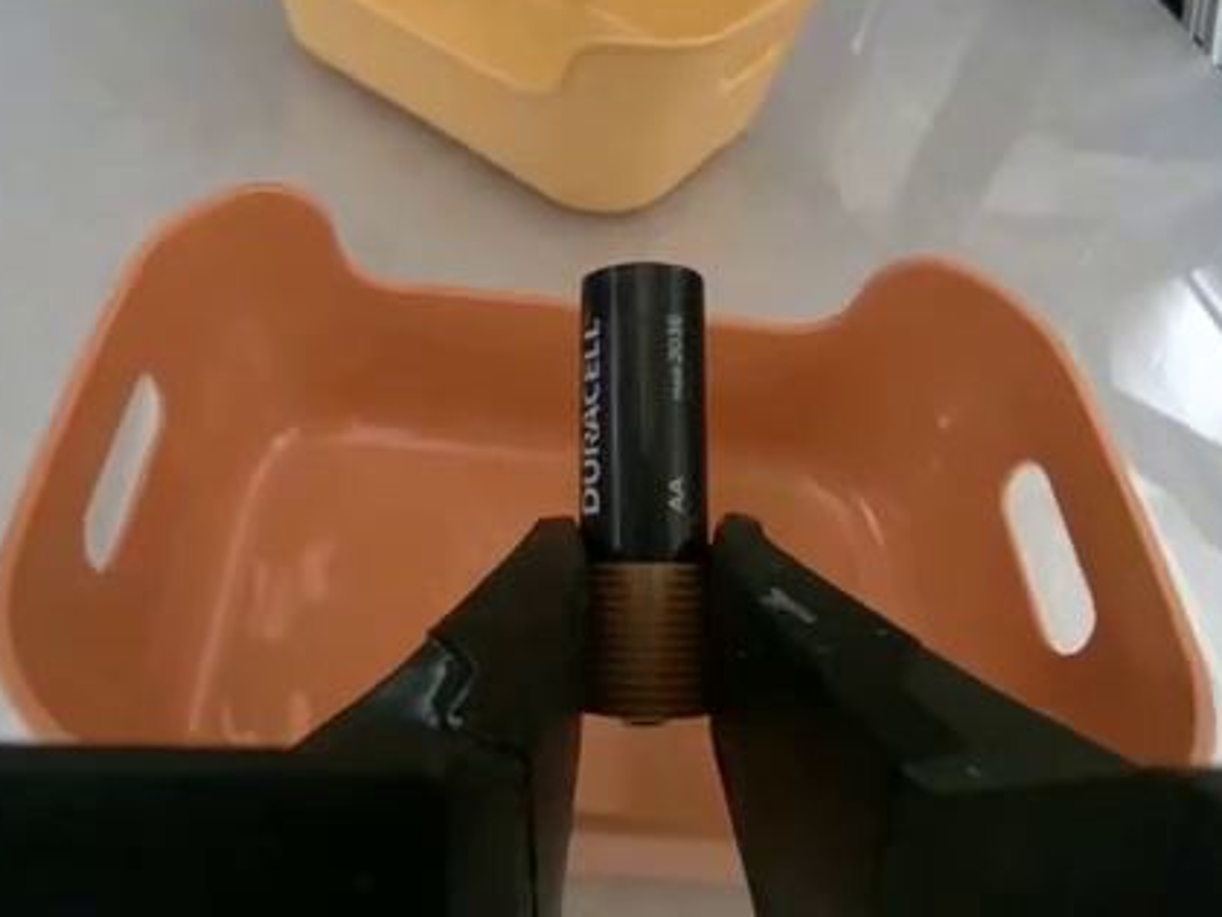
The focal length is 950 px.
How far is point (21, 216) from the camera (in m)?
0.24
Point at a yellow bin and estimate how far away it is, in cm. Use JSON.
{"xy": [562, 4], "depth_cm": 31.3}
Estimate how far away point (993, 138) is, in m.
0.31
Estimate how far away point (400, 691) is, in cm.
6.6
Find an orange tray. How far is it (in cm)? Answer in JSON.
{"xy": [356, 464], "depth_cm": 20.0}
